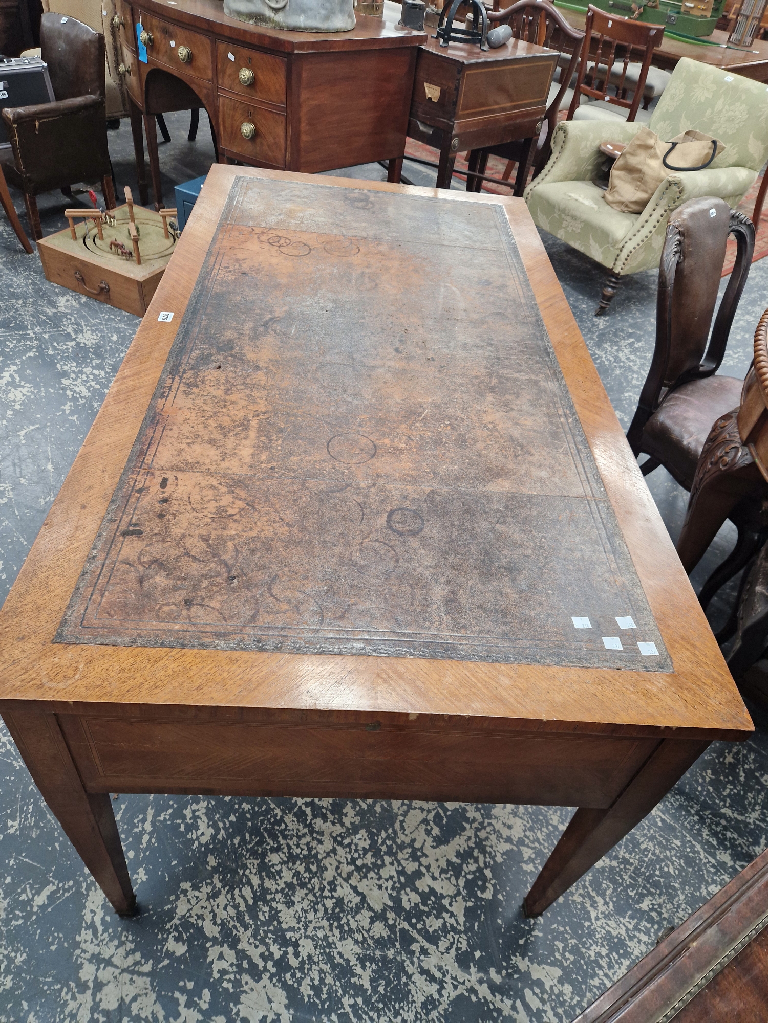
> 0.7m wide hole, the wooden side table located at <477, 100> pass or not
yes
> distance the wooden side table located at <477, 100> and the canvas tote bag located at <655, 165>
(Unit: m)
0.63m
